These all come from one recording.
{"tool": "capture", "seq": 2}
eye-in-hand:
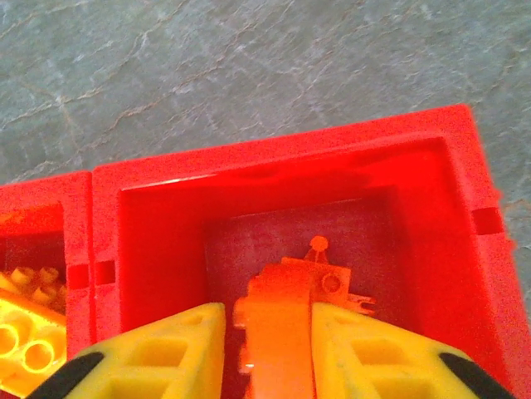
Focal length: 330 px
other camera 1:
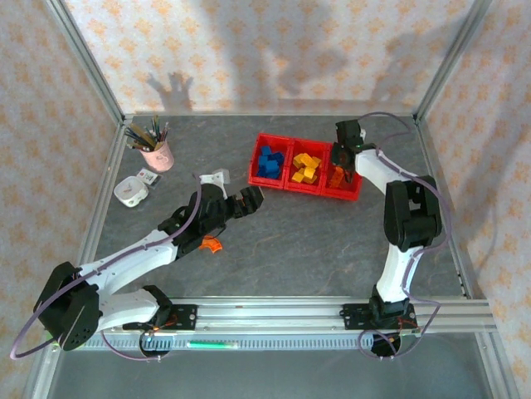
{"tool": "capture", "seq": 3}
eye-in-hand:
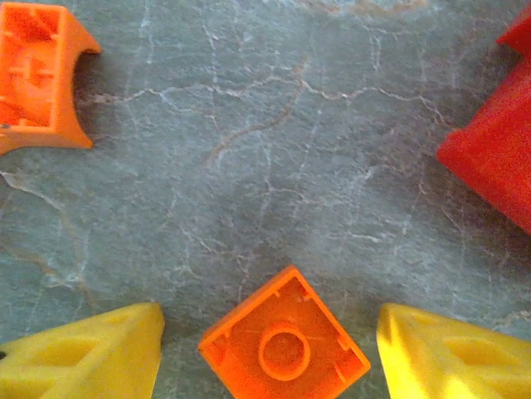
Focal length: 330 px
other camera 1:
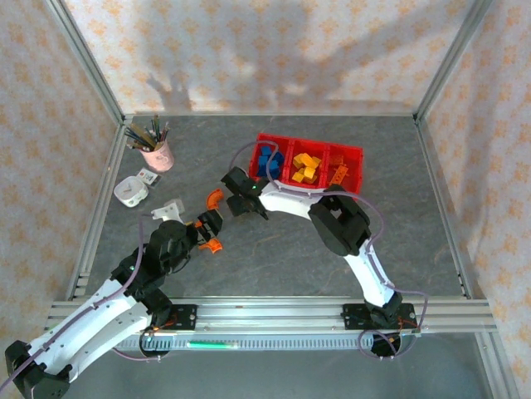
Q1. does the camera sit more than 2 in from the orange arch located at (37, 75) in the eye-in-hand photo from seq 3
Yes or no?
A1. yes

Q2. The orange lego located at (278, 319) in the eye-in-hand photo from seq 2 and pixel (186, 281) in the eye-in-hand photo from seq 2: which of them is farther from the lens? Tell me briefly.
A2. Pixel (186, 281) in the eye-in-hand photo from seq 2, by depth.

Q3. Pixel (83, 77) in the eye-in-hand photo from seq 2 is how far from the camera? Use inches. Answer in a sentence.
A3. That's 8.2 in.

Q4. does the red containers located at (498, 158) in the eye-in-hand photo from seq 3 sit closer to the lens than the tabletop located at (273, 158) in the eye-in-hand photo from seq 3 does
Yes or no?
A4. yes

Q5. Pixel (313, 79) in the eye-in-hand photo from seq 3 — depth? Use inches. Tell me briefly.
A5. Depth: 3.9 in.

